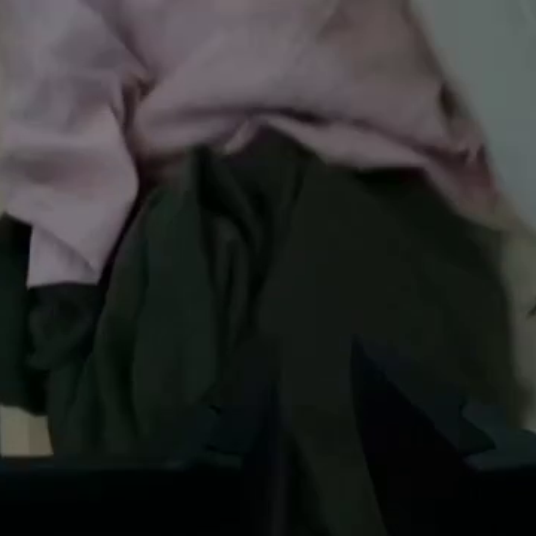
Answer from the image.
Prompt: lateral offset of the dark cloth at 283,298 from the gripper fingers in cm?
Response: 0.4 left

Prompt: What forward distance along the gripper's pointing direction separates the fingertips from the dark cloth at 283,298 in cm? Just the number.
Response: 14.6

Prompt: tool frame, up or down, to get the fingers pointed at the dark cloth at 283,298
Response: down

